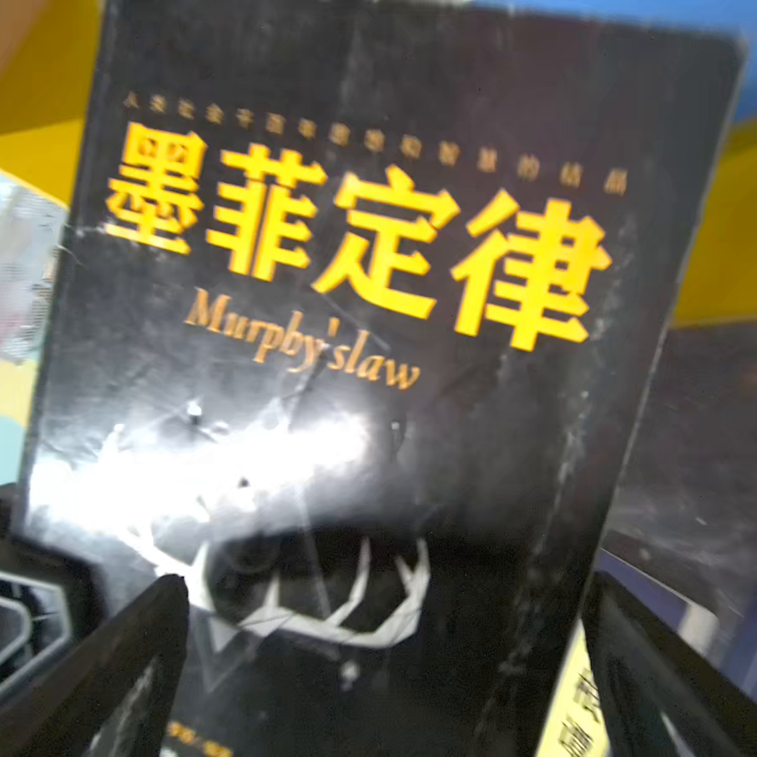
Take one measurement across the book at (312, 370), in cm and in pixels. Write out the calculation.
True size ≈ 13.9 cm
Edges: (51, 322), (632, 429)
Size in the image = √((632 - 51)² + (429 - 322)²) = 591 px
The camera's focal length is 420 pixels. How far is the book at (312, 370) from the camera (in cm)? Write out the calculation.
Distance = focal length · true size / size in the image = 420 · 13.9 / 591 = 9.9 cm
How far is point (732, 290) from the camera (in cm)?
23.0
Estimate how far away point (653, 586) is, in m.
0.21
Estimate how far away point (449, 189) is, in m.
0.09
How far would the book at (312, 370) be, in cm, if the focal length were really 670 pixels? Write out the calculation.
Distance = focal length · true size / size in the image = 670 · 13.9 / 591 = 15.8 cm
